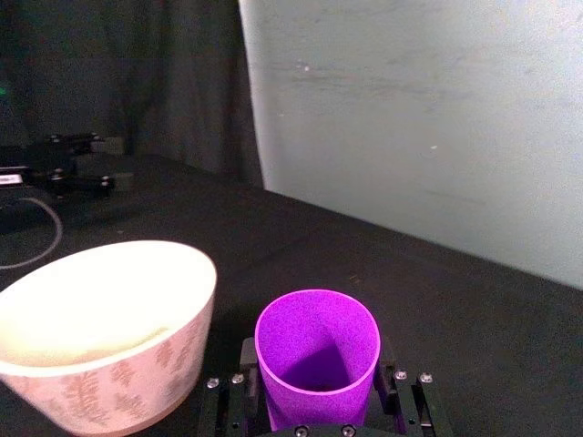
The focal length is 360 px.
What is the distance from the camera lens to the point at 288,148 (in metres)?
0.945

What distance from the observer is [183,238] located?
0.461m

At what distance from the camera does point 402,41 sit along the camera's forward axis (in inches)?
25.87

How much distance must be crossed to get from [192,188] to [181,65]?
407 mm

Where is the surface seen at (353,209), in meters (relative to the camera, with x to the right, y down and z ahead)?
(0.151, -0.023, 0.863)

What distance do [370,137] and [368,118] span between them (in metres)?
0.040

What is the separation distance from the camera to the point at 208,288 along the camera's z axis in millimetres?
231

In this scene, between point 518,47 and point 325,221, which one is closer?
point 325,221

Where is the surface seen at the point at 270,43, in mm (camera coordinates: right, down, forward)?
(-50, -430, 870)

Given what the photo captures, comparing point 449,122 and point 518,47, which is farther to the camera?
point 449,122

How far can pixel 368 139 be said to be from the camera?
772 mm

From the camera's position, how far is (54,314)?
0.248 m

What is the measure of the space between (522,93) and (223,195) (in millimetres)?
500

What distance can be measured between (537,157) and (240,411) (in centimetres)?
63.3

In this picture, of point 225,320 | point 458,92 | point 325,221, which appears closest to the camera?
point 225,320

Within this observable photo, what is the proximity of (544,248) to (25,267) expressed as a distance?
76.3 centimetres

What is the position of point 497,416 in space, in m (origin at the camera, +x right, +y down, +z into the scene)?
(0.134, 0.128, 0.230)

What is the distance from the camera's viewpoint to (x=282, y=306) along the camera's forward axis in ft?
0.529

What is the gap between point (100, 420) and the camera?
0.191 meters

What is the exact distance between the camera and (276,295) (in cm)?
34.8

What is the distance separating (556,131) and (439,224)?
25.4cm

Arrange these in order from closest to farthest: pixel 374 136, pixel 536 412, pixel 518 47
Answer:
pixel 536 412, pixel 518 47, pixel 374 136

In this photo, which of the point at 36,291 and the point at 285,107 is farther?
the point at 285,107
